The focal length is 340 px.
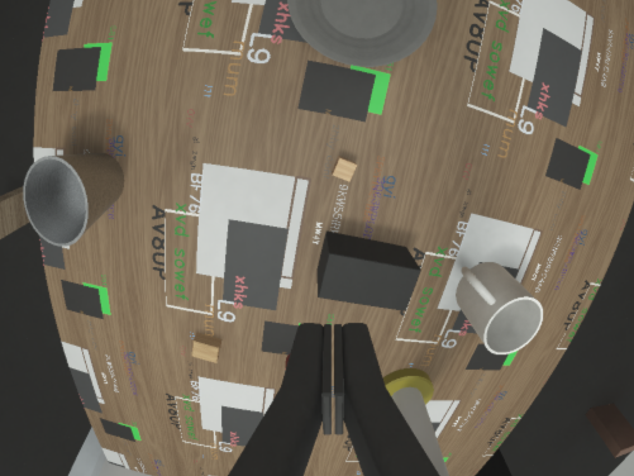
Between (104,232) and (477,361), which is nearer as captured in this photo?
(104,232)

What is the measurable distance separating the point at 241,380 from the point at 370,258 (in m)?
0.282

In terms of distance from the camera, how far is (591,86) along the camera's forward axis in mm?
315

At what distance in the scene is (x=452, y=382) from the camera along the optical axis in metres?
0.481

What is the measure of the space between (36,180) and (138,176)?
121 millimetres

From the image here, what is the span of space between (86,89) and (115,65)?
0.156ft

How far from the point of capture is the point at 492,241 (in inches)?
15.46

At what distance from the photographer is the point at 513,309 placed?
0.392 metres

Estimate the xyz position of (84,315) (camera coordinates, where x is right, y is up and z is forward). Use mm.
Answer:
(-349, -111, 423)

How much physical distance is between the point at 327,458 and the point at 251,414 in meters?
0.185

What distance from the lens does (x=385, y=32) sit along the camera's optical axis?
0.992ft

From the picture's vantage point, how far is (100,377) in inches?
18.48

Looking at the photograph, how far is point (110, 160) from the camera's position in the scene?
1.094 ft

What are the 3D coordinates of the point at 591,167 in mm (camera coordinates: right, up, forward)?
(370, 101, 355)

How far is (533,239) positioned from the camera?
393 mm

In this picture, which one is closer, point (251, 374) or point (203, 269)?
point (203, 269)

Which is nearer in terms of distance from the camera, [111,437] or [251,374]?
[251,374]
